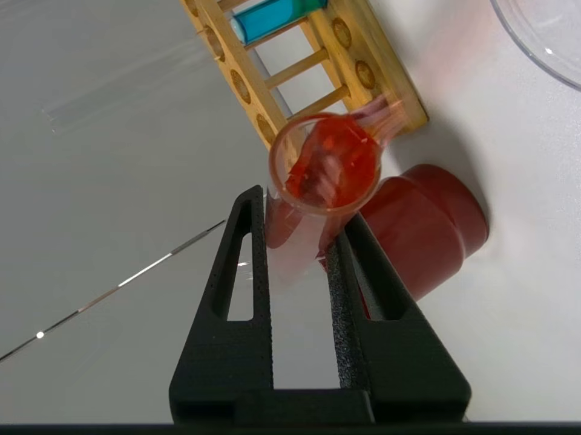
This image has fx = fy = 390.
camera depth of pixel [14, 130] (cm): 37.1
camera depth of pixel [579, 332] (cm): 23.7
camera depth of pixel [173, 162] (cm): 41.4
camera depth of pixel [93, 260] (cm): 39.9
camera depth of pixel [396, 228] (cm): 23.6
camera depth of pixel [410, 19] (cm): 21.0
